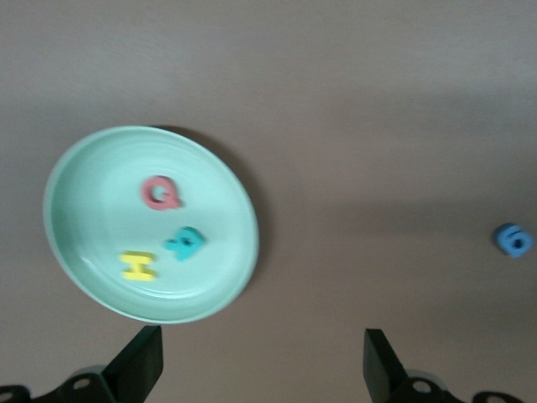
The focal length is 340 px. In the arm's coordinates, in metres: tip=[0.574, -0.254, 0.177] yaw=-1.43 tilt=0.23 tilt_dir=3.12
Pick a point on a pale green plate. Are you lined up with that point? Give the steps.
Pale green plate: at (99, 218)
Going straight down, the gripper lands at: (281, 220)
Error right in the image ≈ -0.182 m
Error up in the image ≈ 0.005 m
Image right, in the arm's axes = (cos(yaw), sin(yaw)) = (cos(-1.43), sin(-1.43)) = (0.140, -0.990)
Image up, in the arm's axes = (-sin(yaw), cos(yaw)) = (0.990, 0.140)
Move = error right · image right + error up · image up = -0.182 · (0.140, -0.990) + 0.005 · (0.990, 0.140) = (-0.021, 0.181) m
New position = tip + move = (0.574, -0.254) + (-0.021, 0.181) = (0.553, -0.073) m
Length of the move = √((-0.021)² + 0.181²) = 0.182 m
Lined up (within 0.02 m)? 0.182 ≥ 0.02, so no
